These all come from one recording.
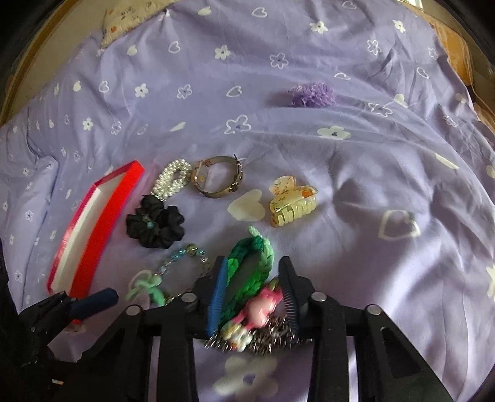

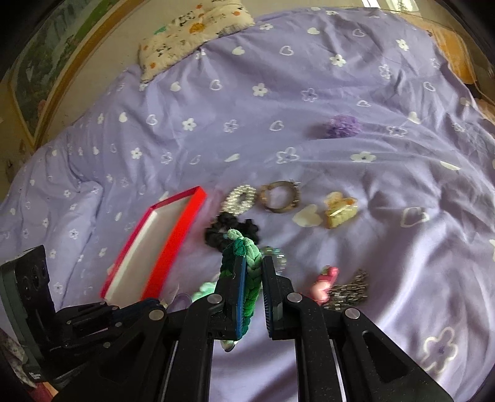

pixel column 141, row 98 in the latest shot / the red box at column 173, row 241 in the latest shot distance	53.7 cm
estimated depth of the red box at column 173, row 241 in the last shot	29.6 cm
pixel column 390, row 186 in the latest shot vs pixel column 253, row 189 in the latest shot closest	pixel column 390, row 186 in the latest shot
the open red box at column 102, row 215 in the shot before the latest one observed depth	21.3 cm
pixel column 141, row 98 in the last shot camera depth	48.6 cm
